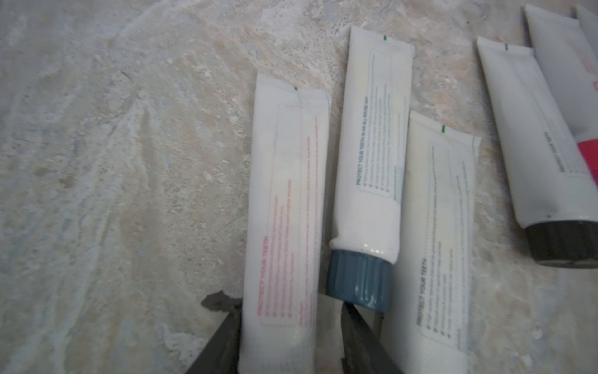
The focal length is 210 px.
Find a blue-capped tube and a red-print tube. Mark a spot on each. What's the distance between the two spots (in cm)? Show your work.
Blue-capped tube: pixel (369, 155), depth ≈ 10.9 cm
Red-print tube: pixel (284, 210), depth ≈ 9.1 cm
Difference in the image plane ≈ 4.9 cm
Depth difference = 10.9 - 9.1 = 1.8 cm
Total distance = sqrt(difference in the image plane^2 + depth difference^2) = sqrt(4.9^2 + 1.8^2) = 5.2 cm
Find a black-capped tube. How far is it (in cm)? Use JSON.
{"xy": [543, 146], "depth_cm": 12.6}
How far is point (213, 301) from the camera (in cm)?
9.9
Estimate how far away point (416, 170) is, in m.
0.117
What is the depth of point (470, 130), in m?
0.141
